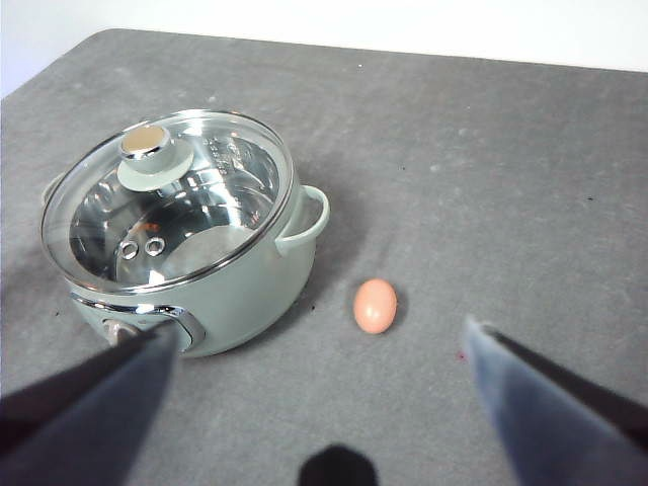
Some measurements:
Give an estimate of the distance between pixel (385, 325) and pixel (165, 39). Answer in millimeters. 784 mm.
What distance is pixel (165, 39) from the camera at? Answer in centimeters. 91.9 cm.
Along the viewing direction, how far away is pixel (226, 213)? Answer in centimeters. 53.5 cm.
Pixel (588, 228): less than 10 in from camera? No.
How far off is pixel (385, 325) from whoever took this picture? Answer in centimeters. 43.8 cm.
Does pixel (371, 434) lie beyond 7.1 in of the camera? Yes.
